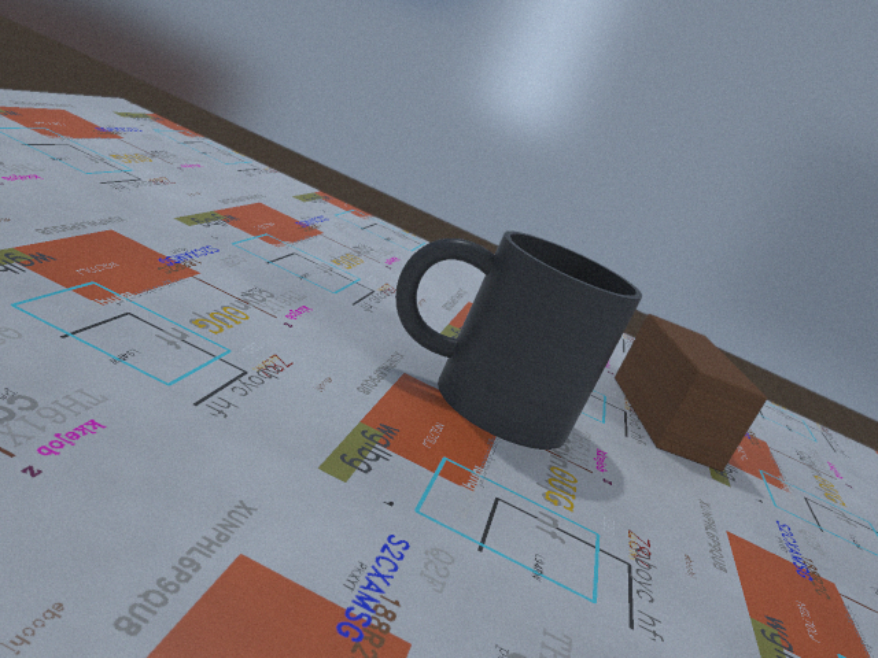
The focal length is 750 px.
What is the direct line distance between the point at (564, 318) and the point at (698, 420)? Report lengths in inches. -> Approximately 5.0 in
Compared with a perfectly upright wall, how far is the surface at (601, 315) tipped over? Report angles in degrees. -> Approximately 0 degrees
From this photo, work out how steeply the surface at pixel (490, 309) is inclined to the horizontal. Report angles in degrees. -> Approximately 90 degrees
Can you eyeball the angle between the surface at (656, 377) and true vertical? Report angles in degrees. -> Approximately 0 degrees
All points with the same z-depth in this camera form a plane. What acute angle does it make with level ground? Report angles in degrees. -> Approximately 72 degrees
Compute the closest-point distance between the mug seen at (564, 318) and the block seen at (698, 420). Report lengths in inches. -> Approximately 2.4 in
